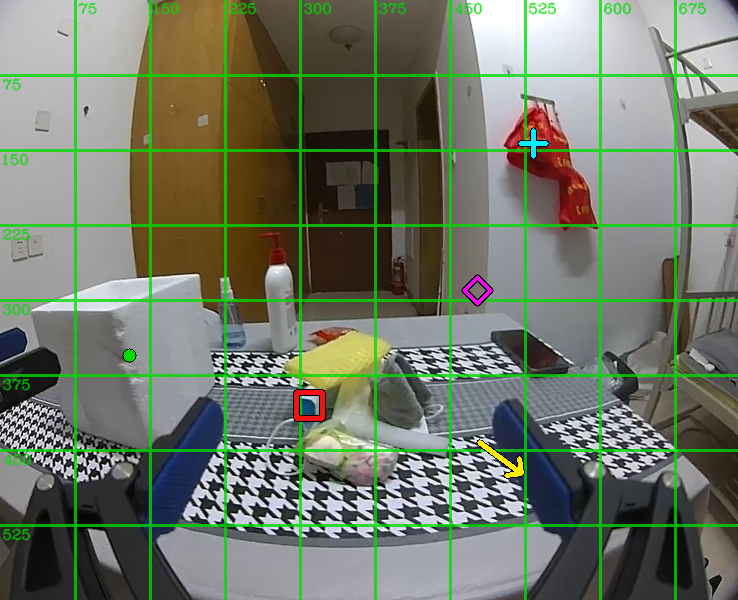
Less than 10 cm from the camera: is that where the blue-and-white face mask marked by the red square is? No.
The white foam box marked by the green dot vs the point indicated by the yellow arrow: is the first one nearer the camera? No.
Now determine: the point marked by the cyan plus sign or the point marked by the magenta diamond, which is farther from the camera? point marked by the magenta diamond
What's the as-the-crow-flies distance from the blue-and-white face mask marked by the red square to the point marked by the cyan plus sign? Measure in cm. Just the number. 142.3
